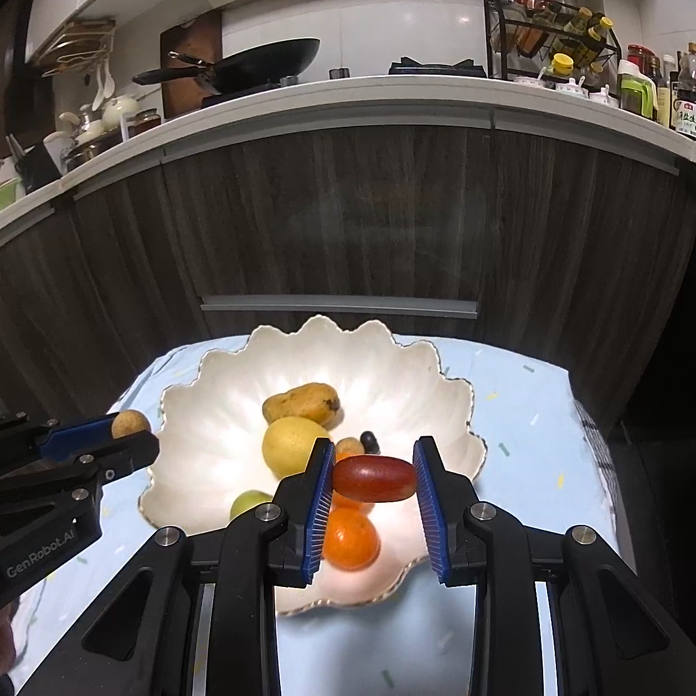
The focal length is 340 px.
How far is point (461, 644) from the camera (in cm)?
16.8
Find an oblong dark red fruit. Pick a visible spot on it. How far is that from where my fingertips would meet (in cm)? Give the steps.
Where the fingertips would meet: pixel (376, 451), depth ≈ 12.9 cm
Oblong dark red fruit: pixel (375, 476), depth ≈ 10.8 cm
Ahead = object depth − fingertip depth = 10.8 − 12.9 = -2.1 cm
Right of the fingertips ≈ 0.0 cm
Down from the fingertips ≈ 0.3 cm
Straight-line distance = √(ahead² + right² + down²) = √((-2.1)² + 0.0² + 0.3²) = 2.1 cm
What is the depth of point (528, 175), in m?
0.428
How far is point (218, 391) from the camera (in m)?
0.321
